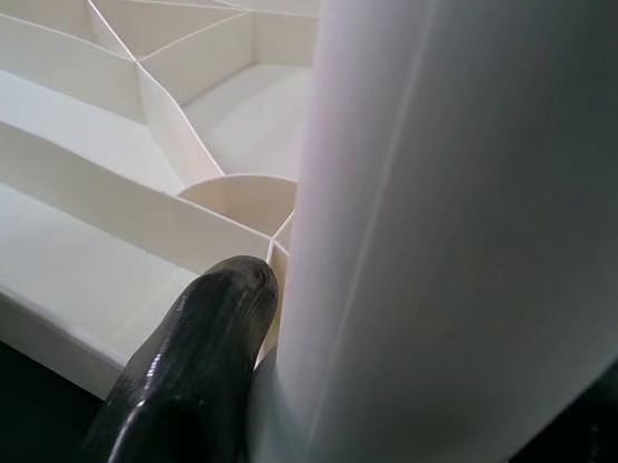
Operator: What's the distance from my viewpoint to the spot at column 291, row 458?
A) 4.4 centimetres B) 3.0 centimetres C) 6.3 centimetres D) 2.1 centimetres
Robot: C
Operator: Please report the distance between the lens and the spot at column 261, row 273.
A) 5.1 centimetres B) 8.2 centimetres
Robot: B
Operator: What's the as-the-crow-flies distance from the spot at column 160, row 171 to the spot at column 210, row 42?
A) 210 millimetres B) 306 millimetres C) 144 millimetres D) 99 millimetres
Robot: D
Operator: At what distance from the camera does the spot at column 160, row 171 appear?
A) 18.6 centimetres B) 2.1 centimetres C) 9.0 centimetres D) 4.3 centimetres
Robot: A
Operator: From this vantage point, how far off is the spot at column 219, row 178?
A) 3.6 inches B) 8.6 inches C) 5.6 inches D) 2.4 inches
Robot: C
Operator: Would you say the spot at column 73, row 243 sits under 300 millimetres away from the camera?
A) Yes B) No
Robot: A
